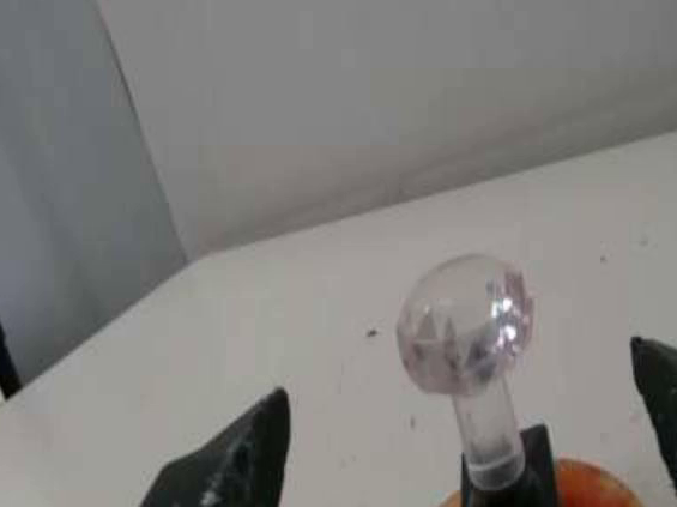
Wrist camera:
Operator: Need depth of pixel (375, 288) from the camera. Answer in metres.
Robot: approximately 0.382m
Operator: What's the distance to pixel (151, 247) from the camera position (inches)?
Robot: approximately 29.8in
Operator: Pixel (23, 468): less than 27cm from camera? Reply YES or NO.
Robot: NO
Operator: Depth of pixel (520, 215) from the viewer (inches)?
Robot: approximately 15.1in
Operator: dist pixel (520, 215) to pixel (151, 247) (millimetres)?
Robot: approximately 510mm
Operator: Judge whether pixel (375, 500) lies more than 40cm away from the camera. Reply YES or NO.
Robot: NO
